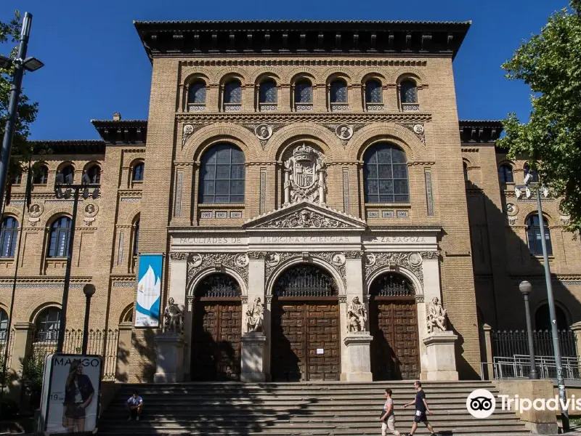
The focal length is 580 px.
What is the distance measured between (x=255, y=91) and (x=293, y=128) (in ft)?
8.41

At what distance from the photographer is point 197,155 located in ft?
81.6

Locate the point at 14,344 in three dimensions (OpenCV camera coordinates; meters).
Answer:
(-9.96, 4.55, 21.20)

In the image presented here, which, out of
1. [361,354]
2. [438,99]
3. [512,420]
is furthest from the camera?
[438,99]

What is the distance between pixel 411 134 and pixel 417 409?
523 inches

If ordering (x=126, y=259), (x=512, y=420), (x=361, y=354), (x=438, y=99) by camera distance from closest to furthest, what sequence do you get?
(x=512, y=420)
(x=361, y=354)
(x=438, y=99)
(x=126, y=259)

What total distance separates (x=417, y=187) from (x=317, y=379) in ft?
29.2

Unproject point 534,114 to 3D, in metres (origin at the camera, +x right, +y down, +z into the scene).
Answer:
(8.52, -3.62, 20.12)

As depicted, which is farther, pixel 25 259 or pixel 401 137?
pixel 25 259

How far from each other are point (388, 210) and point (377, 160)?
2.37 meters

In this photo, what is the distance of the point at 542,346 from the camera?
26.0 m

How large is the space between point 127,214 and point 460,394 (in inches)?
774

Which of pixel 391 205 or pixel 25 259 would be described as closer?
pixel 391 205

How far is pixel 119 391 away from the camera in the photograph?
19643 millimetres

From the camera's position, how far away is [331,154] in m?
24.7

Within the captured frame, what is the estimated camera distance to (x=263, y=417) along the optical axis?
58.0 ft

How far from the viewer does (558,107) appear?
1902 cm

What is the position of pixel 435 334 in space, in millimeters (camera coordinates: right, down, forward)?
(5416, 4356, 21593)

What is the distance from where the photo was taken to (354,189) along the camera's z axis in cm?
2415

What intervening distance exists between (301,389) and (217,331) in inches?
190

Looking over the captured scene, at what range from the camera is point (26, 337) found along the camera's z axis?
68.9ft

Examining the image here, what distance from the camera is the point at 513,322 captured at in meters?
30.1

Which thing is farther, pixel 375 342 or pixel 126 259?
pixel 126 259
